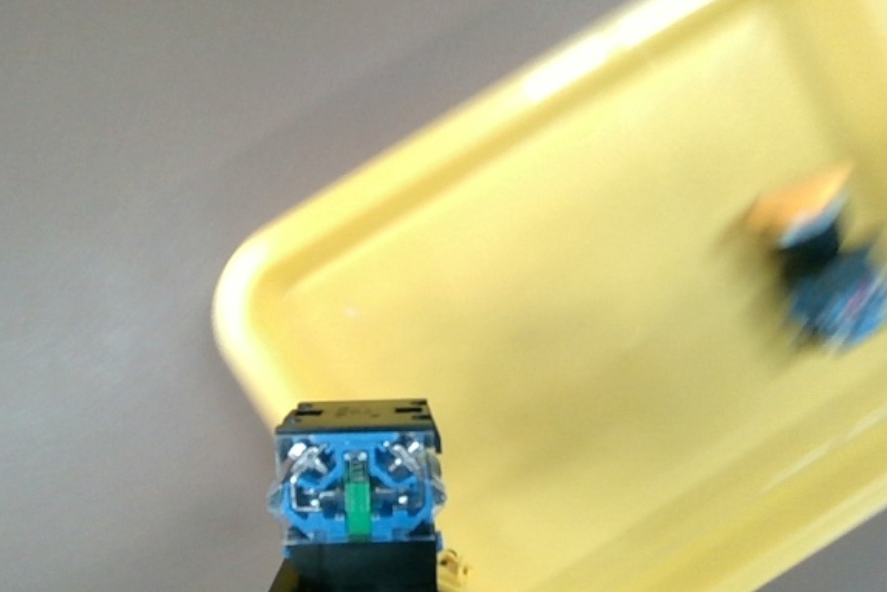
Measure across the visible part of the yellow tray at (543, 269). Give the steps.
Real size ≈ 27.3 cm
Opposite edges: (501, 83), (796, 562)
Size in the image = √((796 - 501)² + (562 - 83)²) = 563 px
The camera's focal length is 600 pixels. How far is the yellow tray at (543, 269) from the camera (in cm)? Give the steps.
Depth = focal length · real size / size in the image = 600 · 27.3 / 563 = 29.1 cm
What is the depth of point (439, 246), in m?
0.286
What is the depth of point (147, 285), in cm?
27.7
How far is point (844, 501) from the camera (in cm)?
30.2
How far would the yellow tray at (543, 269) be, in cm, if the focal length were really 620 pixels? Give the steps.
Depth = focal length · real size / size in the image = 620 · 27.3 / 563 = 30.1 cm
